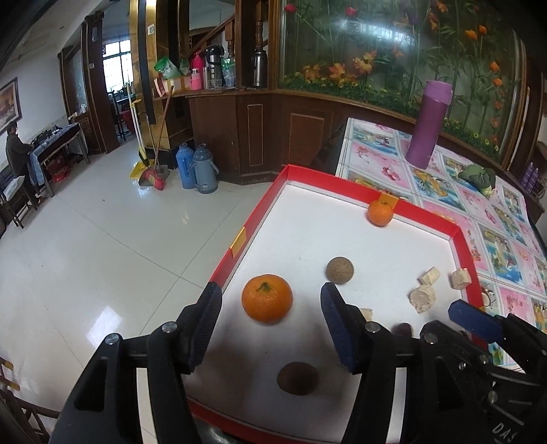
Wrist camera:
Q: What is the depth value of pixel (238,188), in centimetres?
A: Pixel (238,188) lies at roughly 163.5 cm from the camera.
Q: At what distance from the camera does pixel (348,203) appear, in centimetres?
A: In camera coordinates, pixel (348,203) has a depth of 25.3 cm.
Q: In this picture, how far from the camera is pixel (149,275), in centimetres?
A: Pixel (149,275) lies at roughly 105.4 cm from the camera.
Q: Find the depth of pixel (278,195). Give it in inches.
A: The estimated depth of pixel (278,195) from the camera is 9.7 in.
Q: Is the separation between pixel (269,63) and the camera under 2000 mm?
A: yes
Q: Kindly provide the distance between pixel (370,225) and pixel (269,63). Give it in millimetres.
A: The Euclidean distance from pixel (370,225) to pixel (269,63) measures 1378 mm.
